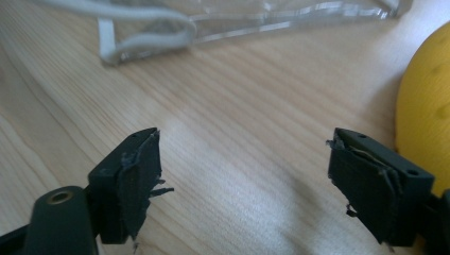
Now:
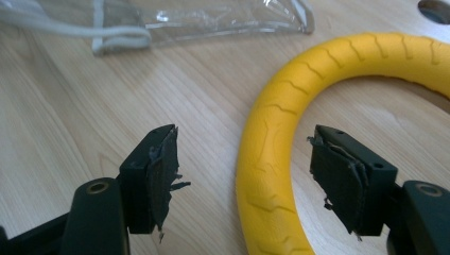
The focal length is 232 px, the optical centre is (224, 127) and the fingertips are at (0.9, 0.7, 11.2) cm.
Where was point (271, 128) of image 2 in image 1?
out of view
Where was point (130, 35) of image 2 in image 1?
[164, 26]
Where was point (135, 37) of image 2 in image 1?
[169, 33]
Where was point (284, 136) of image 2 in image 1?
out of view
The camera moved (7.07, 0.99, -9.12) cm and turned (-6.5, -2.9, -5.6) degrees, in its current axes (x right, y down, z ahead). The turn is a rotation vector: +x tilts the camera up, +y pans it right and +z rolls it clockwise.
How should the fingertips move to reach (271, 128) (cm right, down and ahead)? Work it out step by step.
Same point in image 1: out of view, so can't triangulate
Depth by eye ≈ 17.1 cm
Right of the camera = (x − centre x) × depth ÷ focal length = (271 − 224) × 17.1 ÷ 232 = 3.5 cm
Down from the camera = (y − centre y) × depth ÷ focal length = (128 − 127) × 17.1 ÷ 232 = 0.1 cm
Offset = (right, down, depth) − fingertips = (3.5, 0.1, 17.1) − (0.9, 0.7, 11.2) = (2.6, -0.6, 5.9) cm
Between the fingers? no
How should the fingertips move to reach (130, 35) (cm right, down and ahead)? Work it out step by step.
Same point in image 1: (164, 26)
Lens distortion: small
Without the rotation = (164, 26) rotated by (6.5, 2.9, 5.6) degrees = (185, -11)
Disparity in x = 185 − 130 = 55 px
Pixels from centre = 185 − 224 = -39 px
Depth = (focal length × move right − pixels from centre × move ahead) ÷ disparity = (232 × 7.07 − (-39) × (-9.12)) ÷ 55 = (1640.24 − 355.68) ÷ 55 = 1284.56 ÷ 55 = 23.4 cm
Right of the camera ≈ -9.6 cm
Down from the camera ≈ -9.3 cm
Offset = (right, down, depth) − fingertips = (-9.6, -9.3, 23.4) − (0.9, 0.7, 11.2) = (-10.5, -10.0, 12.2) cm
Between the fingers? no
